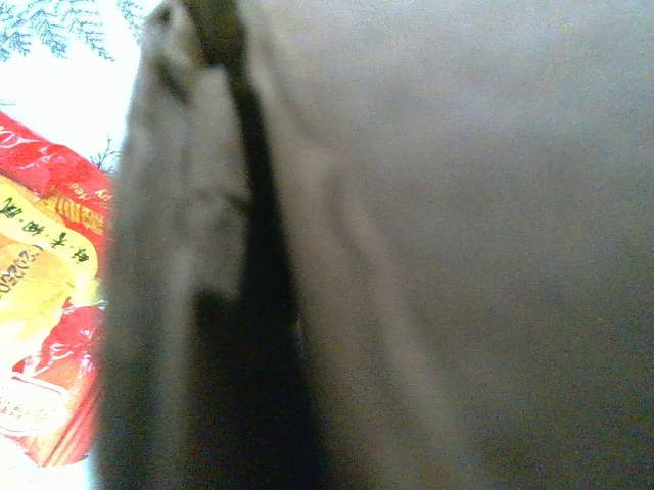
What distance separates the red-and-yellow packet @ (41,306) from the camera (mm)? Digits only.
111

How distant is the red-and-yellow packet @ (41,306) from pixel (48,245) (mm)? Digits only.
18

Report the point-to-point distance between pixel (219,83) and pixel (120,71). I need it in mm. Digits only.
32

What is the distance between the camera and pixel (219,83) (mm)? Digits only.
135

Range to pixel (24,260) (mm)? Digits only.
113

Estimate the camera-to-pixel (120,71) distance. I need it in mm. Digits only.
129

